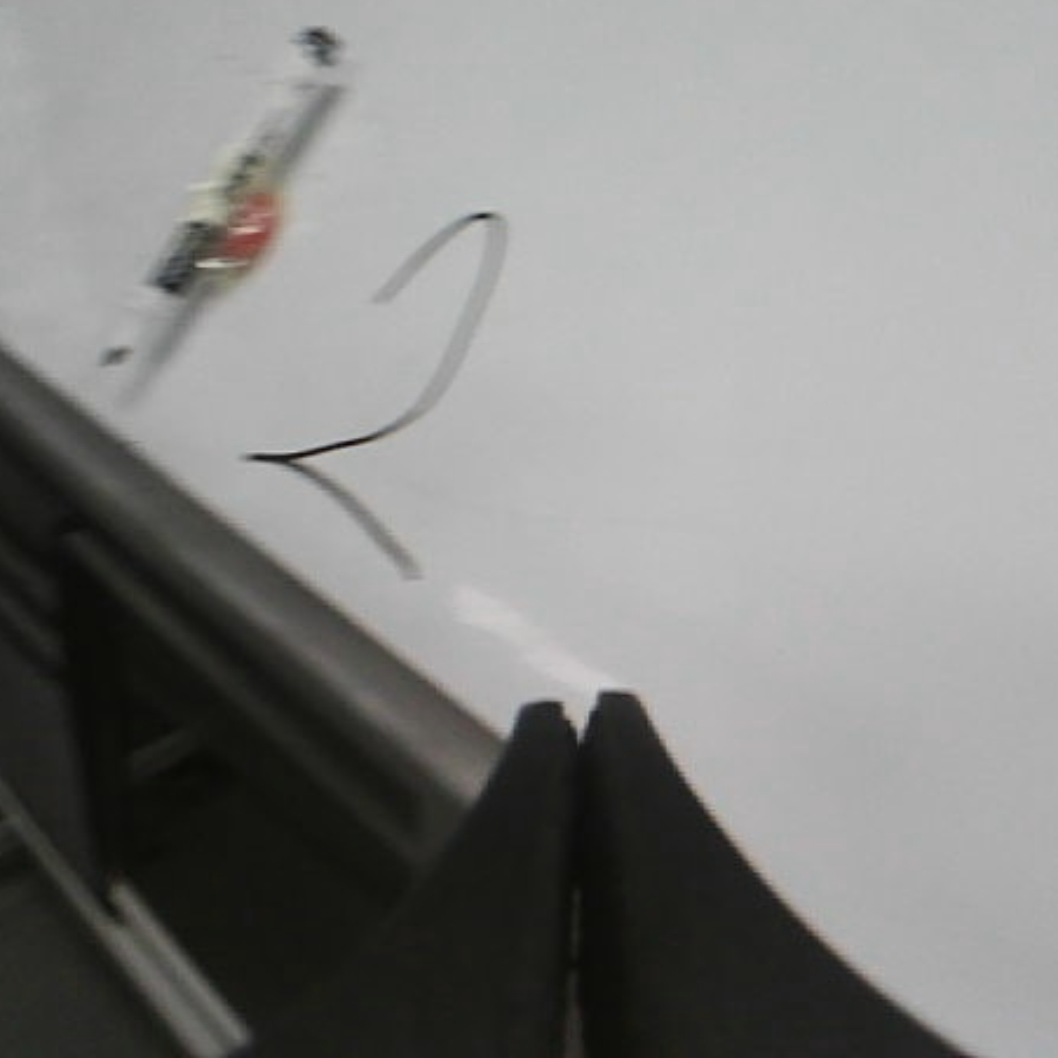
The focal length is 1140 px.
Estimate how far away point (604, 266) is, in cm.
34.0
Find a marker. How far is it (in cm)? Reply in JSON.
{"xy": [226, 231], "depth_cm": 41.5}
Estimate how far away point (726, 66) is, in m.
0.344
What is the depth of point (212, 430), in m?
0.402
